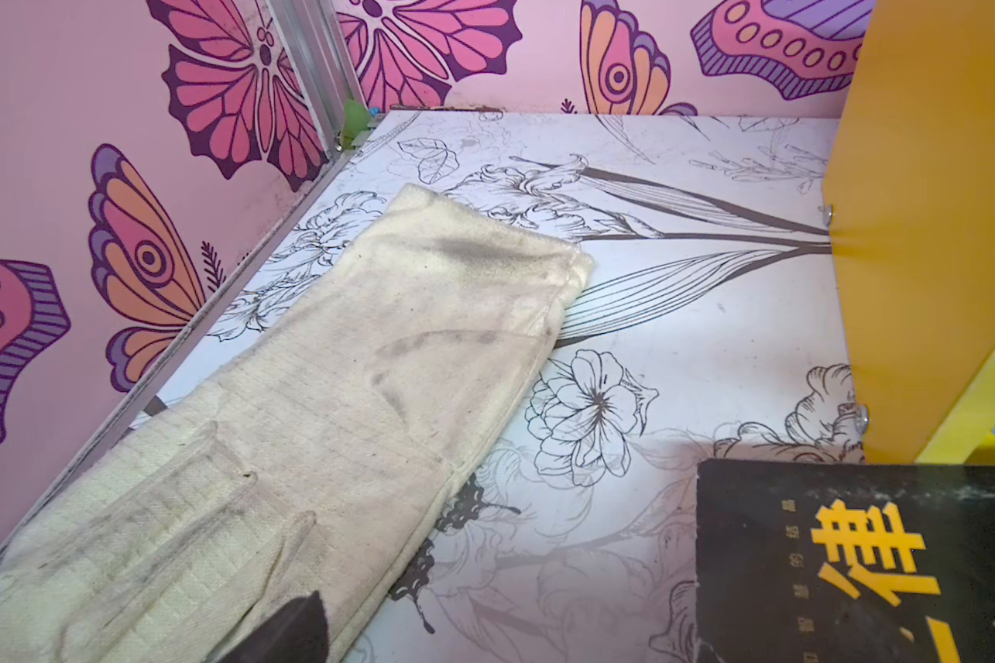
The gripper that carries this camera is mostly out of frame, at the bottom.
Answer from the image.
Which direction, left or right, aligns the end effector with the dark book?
right
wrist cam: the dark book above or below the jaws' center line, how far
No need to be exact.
1 inch down
